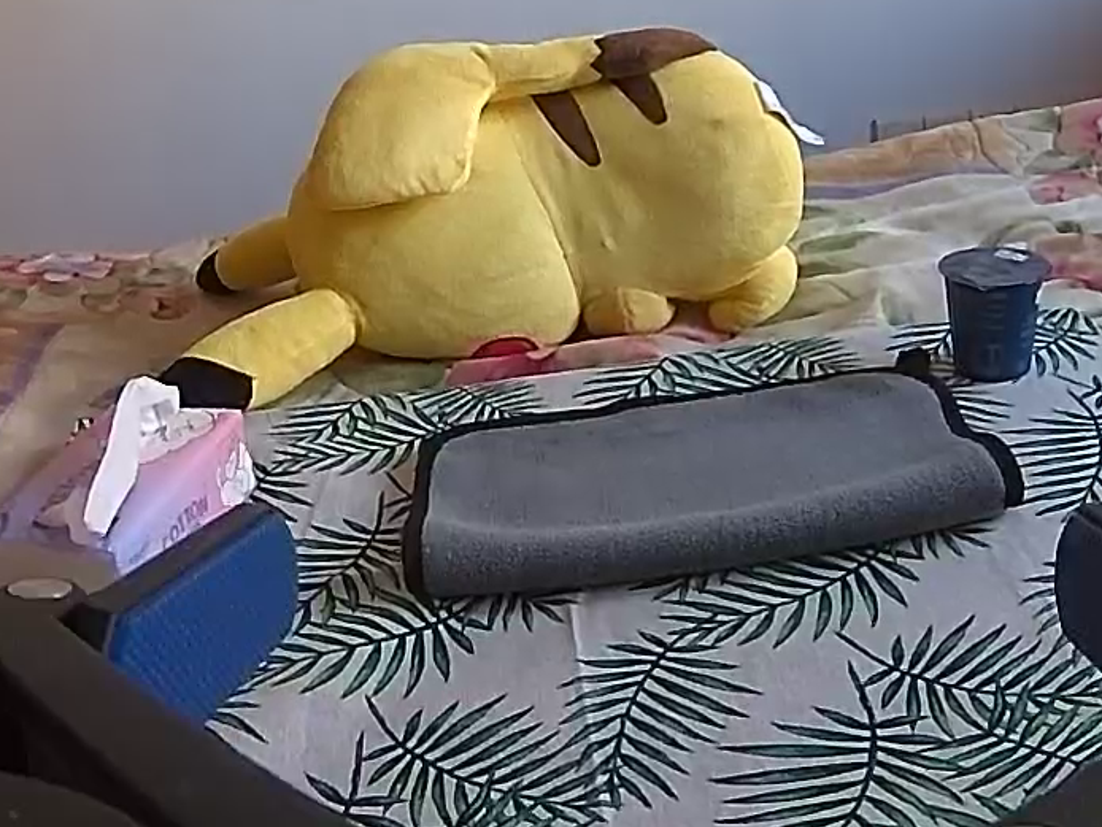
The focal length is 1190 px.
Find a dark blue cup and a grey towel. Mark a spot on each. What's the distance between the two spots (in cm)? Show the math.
Dark blue cup: at (994, 283), depth ≈ 68.3 cm
Grey towel: at (634, 491), depth ≈ 58.5 cm
Difference in the image plane ≈ 23.1 cm
Depth difference = 68.3 - 58.5 = 9.8 cm
Straight-line distance = √(difference in the image plane² + depth difference²) = √(23.1² + 9.8²) = 25.1 cm
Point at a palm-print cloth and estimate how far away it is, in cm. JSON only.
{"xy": [897, 692], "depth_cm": 44.0}
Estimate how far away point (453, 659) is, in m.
0.484
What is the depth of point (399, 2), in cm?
181.3
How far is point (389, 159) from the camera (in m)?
0.791
